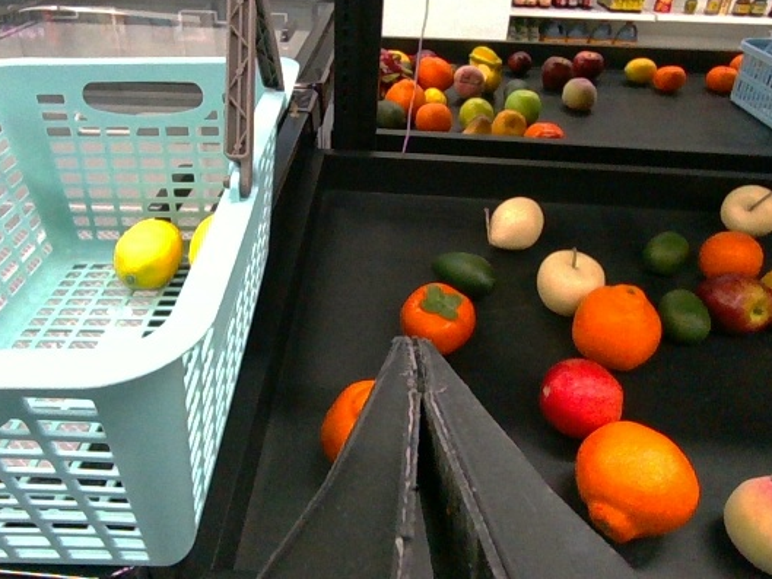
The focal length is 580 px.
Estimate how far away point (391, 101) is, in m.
1.27
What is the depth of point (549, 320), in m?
0.73
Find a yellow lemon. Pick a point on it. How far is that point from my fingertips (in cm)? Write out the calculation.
Where the fingertips would meet: pixel (407, 357), depth ≈ 10.2 cm
Yellow lemon: pixel (149, 253), depth ≈ 50.0 cm
Ahead = object depth − fingertip depth = 50.0 − 10.2 = 39.8 cm
Right of the fingertips ≈ -18.7 cm
Down from the fingertips ≈ -0.6 cm
Distance = √(ahead² + right² + down²) = √(39.8² + (-18.7)² + (-0.6)²) = 44.0 cm
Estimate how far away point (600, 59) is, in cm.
157.7
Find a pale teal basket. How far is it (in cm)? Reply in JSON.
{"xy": [82, 377], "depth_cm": 18.4}
